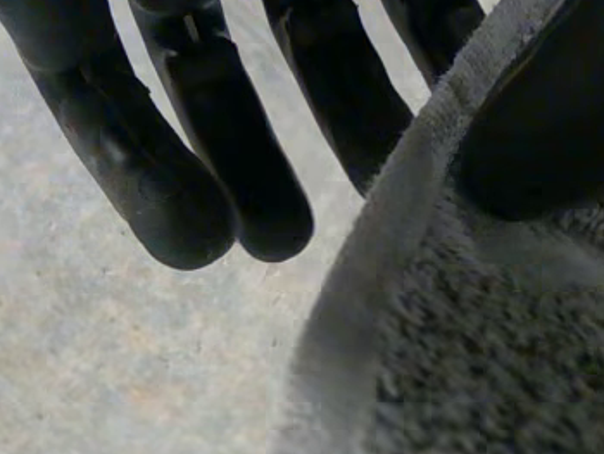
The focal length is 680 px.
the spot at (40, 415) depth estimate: 56 centimetres
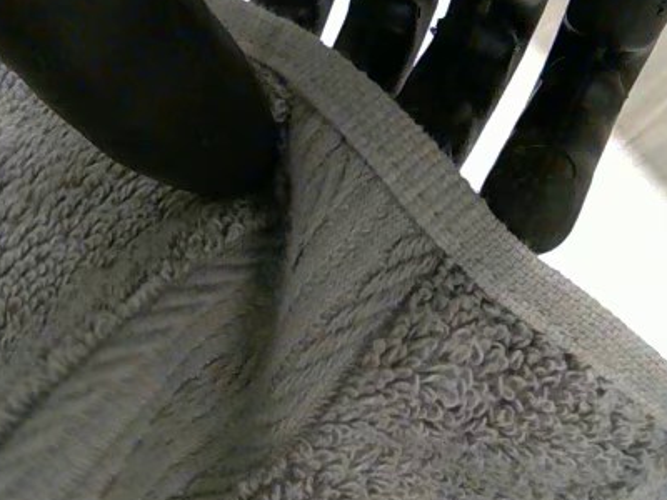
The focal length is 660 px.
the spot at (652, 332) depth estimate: 44 centimetres
